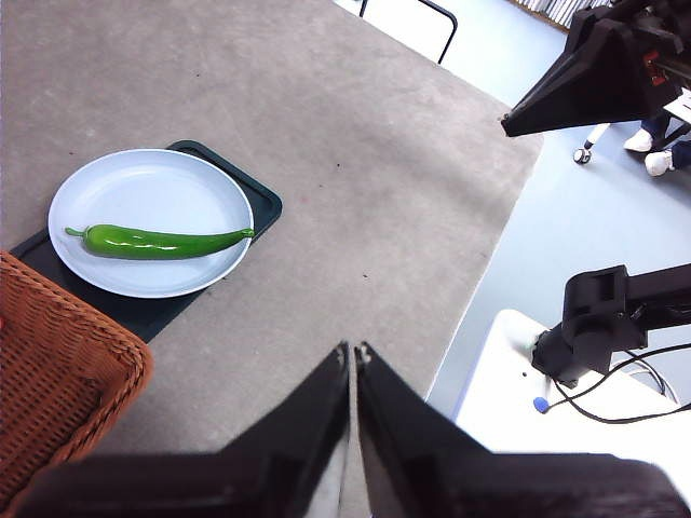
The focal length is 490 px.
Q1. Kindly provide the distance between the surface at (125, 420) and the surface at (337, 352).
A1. Around 38.6 cm

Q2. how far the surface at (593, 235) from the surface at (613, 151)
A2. Around 66.6 cm

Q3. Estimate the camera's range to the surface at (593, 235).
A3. Around 197.7 cm

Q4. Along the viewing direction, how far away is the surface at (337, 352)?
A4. Around 12.5 cm

